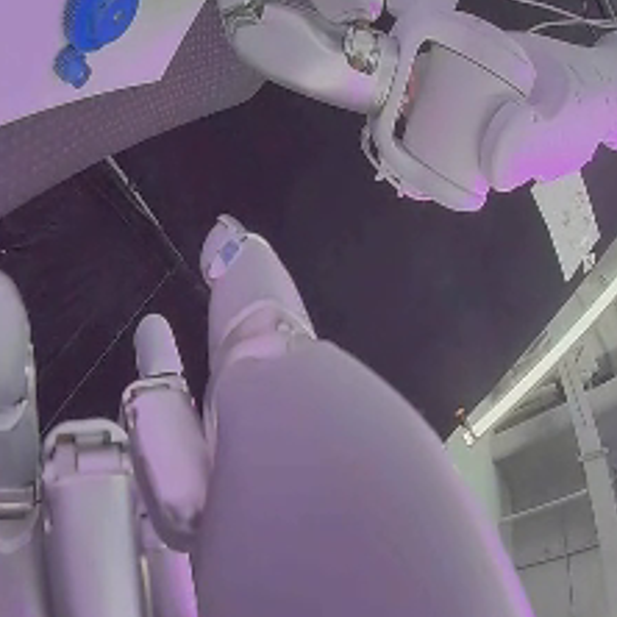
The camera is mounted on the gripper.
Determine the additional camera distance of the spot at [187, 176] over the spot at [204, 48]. 0.575m
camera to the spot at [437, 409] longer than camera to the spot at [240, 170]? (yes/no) yes
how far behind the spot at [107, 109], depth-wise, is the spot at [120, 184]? 0.535m
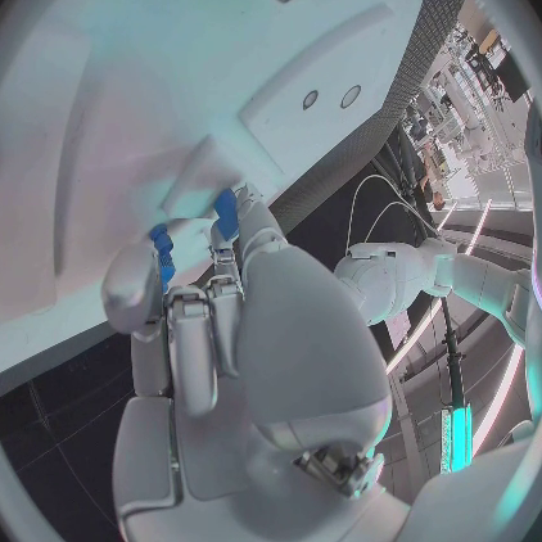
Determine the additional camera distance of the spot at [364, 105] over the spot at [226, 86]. 0.075m
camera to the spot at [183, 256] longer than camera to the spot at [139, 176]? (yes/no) yes
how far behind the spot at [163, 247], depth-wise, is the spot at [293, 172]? 0.070m
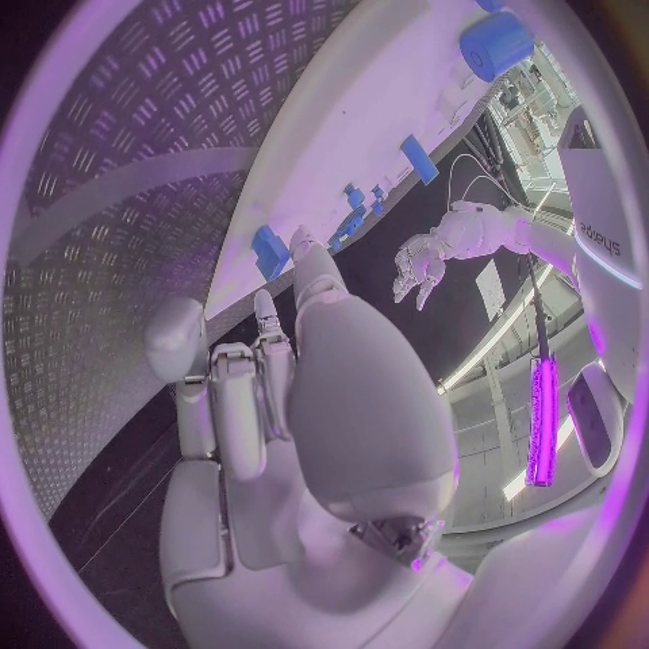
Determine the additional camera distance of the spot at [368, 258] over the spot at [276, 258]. 0.951m
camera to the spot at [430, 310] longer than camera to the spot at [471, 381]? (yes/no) no
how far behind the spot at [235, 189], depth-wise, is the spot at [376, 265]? 0.989m
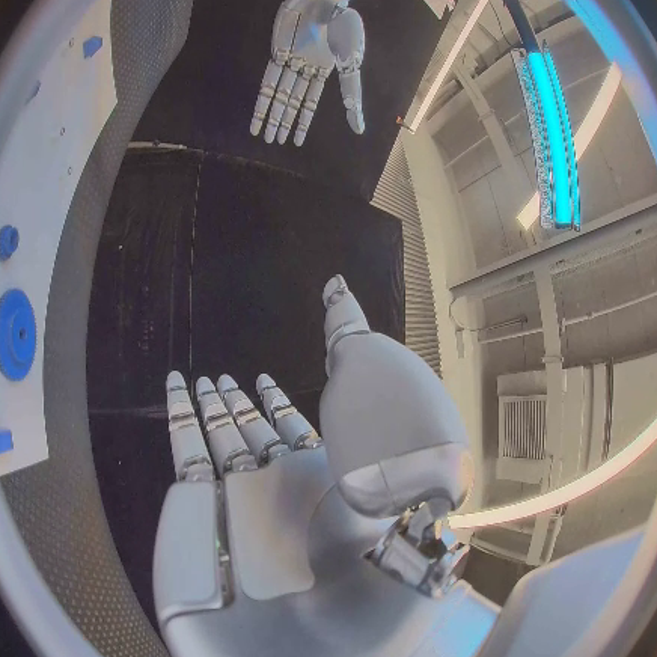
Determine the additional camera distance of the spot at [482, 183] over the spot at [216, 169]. 1.256m
